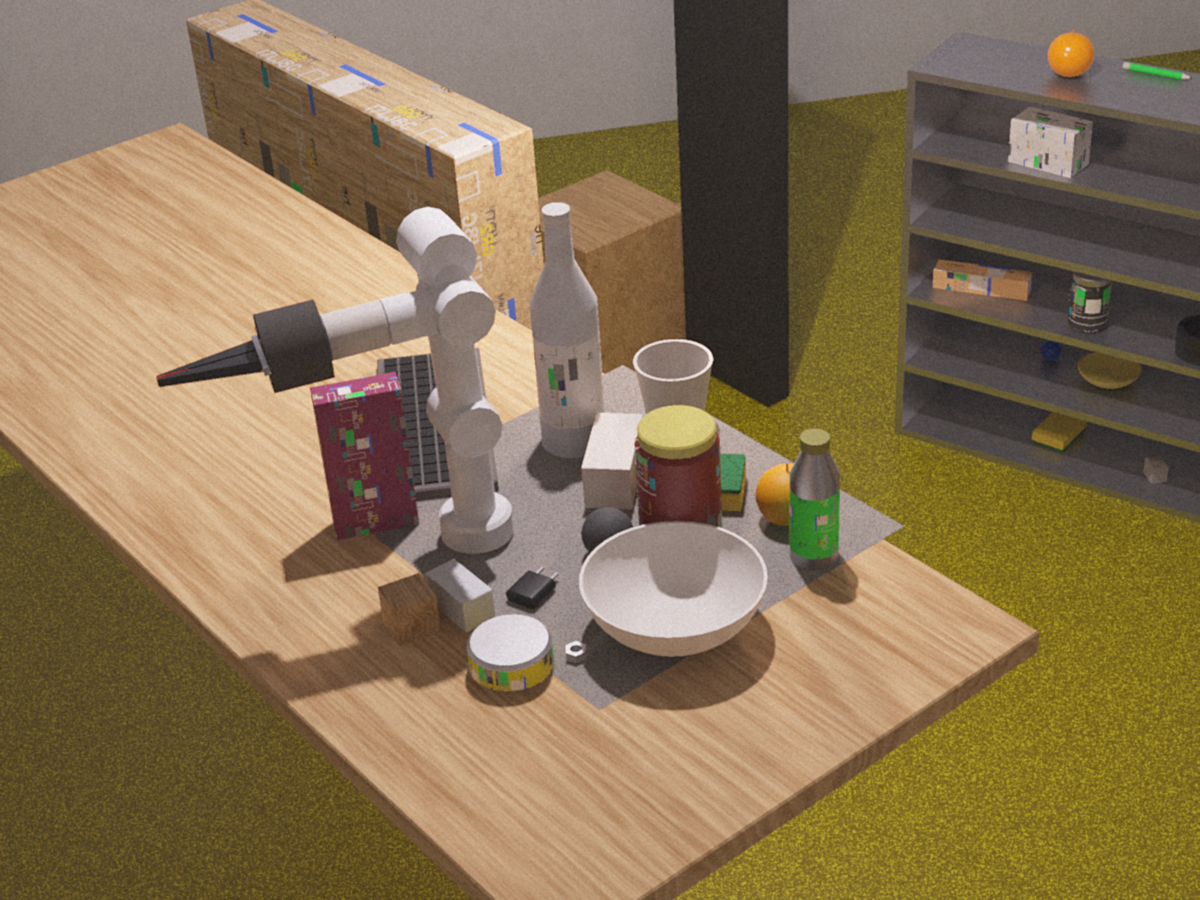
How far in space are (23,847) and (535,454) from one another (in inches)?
49.56

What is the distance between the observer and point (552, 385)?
2095 millimetres

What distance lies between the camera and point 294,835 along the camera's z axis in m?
2.872

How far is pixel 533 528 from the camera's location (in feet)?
6.676

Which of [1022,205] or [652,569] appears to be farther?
[1022,205]

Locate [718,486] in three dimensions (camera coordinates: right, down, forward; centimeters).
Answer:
(12.4, 3.8, 193.8)

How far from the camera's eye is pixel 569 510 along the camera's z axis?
205.9 cm

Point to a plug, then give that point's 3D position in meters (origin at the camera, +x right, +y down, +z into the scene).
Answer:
(531, 589), at (-0.071, 0.145, 1.921)

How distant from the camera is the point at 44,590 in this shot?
11.255ft

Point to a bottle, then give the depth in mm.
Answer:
[814, 503], 1896 mm

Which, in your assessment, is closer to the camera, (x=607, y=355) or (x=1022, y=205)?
(x=1022, y=205)

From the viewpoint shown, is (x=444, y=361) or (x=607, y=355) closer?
(x=444, y=361)

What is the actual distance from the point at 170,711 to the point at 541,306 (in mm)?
1403

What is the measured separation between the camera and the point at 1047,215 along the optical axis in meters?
3.429

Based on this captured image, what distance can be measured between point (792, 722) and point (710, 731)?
3.08 inches

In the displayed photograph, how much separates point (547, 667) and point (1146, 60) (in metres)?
3.916

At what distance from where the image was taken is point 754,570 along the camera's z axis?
187.5 centimetres

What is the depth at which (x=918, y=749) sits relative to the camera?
2949mm

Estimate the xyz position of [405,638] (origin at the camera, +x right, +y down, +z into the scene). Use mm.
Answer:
(-197, 191, 1879)
